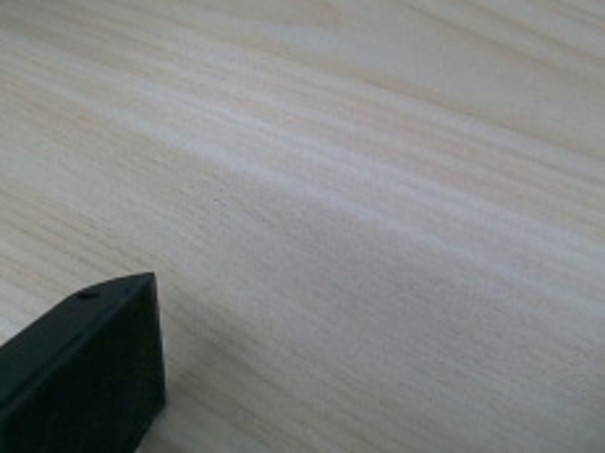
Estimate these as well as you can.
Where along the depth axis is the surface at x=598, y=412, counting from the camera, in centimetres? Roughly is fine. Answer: 9 centimetres
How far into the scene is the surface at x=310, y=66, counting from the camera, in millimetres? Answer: 134 millimetres
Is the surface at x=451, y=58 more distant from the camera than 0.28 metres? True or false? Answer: False
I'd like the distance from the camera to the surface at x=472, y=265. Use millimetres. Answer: 104 millimetres
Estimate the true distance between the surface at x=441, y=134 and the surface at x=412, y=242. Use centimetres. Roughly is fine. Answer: 3 centimetres
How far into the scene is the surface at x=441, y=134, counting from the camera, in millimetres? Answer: 121 millimetres
